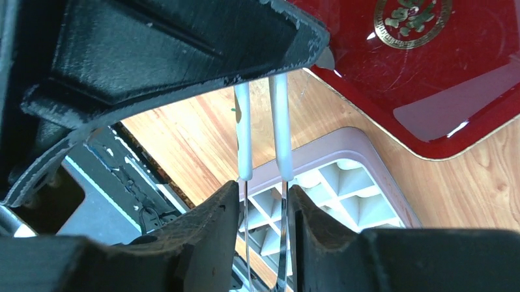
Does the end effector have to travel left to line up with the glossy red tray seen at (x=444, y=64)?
nope
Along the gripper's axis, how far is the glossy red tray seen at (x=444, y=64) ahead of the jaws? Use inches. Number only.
5.0
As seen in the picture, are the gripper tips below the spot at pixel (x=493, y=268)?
nope
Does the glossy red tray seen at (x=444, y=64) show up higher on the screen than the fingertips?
yep
